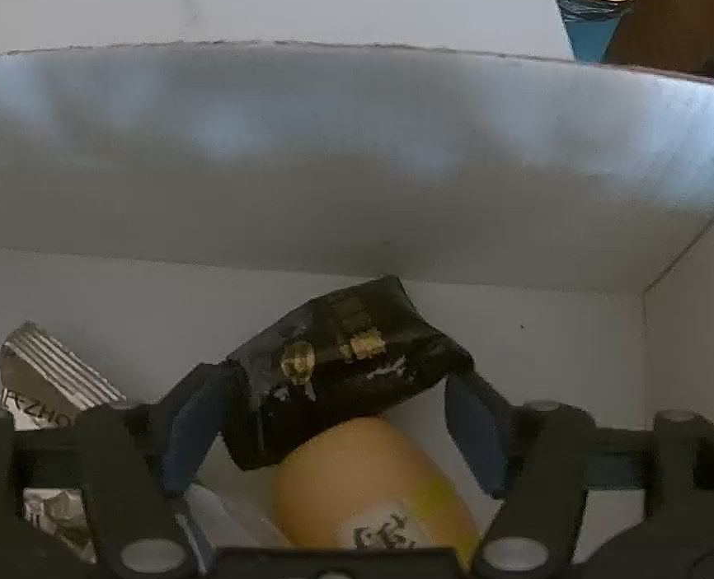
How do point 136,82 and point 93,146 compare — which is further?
point 93,146

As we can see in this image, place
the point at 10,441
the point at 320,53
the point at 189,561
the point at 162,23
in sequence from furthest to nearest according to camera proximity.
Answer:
the point at 162,23 > the point at 320,53 > the point at 10,441 > the point at 189,561

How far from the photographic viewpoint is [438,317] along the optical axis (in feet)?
0.67

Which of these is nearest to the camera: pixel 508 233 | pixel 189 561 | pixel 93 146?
pixel 189 561

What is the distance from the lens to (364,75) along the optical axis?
119 mm

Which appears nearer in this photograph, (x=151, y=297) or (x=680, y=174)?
(x=680, y=174)

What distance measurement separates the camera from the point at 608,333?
197 millimetres

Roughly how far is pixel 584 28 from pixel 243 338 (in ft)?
3.30

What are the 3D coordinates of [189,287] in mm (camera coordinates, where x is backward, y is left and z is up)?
(-212, 59, 0)

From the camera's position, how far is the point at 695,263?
159 millimetres

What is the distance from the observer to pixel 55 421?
0.504 ft

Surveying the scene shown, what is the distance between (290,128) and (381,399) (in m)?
0.07

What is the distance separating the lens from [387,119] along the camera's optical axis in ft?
0.43

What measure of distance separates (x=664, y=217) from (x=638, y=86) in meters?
0.06

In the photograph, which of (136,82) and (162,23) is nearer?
(136,82)

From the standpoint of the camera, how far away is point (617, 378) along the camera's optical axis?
191 mm

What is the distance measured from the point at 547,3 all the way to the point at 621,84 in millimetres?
179

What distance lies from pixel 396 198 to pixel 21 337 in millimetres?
129

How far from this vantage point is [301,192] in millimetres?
162

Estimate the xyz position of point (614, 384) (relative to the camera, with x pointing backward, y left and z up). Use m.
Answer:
(-0.191, -0.086, -0.033)

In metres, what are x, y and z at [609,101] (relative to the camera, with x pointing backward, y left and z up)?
(-0.116, -0.053, 0.038)

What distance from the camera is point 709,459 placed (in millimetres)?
75

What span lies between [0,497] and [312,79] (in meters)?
0.10
